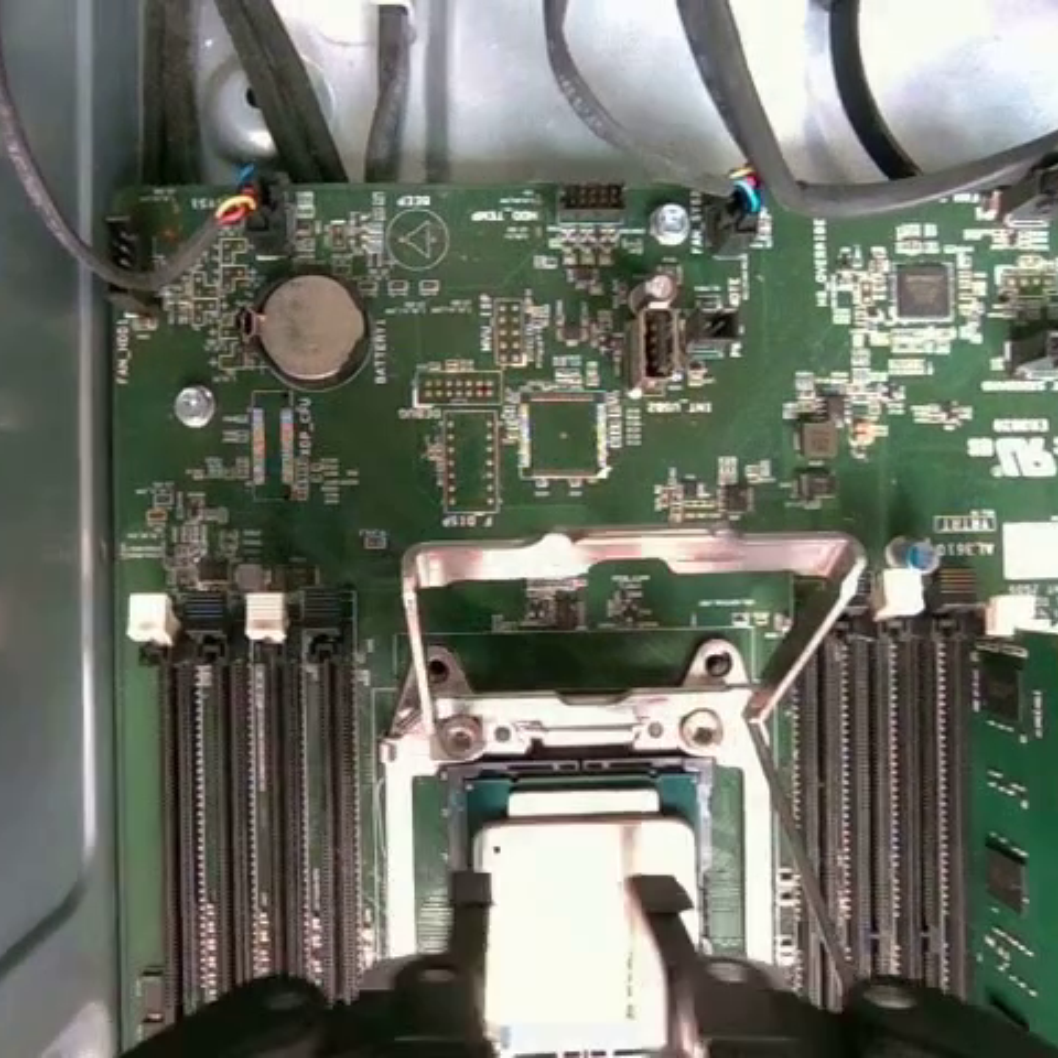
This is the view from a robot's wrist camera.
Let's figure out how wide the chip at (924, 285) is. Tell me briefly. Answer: 1.1 centimeters or so.
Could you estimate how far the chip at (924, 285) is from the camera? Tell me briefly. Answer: Approximately 17.6 centimeters.
